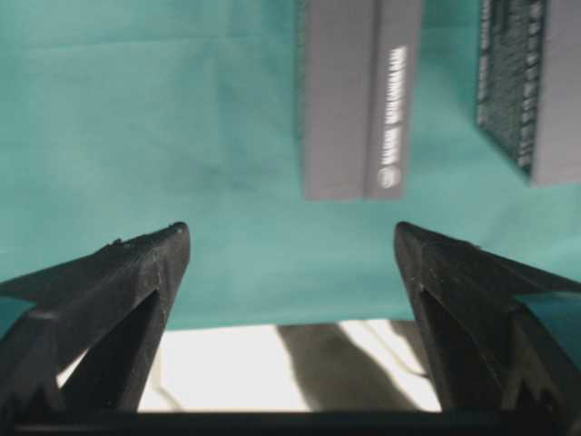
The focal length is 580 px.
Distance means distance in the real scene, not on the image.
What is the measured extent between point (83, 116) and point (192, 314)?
6.90 inches

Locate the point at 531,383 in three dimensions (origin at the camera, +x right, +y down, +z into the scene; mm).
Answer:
(38, 26, 88)

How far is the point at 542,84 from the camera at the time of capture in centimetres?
30.3

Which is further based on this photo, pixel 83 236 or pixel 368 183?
pixel 83 236

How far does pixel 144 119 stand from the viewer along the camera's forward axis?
0.38 metres

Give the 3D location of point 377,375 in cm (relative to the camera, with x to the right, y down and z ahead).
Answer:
(8.2, 13.8, 49.0)

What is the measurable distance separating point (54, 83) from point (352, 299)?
26.9 cm

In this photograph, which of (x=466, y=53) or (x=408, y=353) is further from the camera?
(x=408, y=353)

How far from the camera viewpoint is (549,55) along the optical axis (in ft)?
0.97

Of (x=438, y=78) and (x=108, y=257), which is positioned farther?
(x=438, y=78)

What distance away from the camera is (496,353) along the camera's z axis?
0.317 ft

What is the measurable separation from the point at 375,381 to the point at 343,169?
10.01 inches

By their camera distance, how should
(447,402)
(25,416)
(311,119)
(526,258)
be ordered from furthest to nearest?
1. (526,258)
2. (311,119)
3. (447,402)
4. (25,416)

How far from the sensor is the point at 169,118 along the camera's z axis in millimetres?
379

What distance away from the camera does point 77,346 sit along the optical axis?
0.10m

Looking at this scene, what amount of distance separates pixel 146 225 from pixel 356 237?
0.15 meters

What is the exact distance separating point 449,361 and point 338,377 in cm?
37.4

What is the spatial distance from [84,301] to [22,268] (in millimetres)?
362

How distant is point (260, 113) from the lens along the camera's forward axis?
383mm

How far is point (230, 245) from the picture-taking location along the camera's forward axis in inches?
16.95

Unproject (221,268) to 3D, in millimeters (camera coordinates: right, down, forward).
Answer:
(-45, 42, 440)

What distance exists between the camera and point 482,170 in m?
0.41

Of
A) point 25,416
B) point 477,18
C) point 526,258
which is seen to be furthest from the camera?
point 526,258
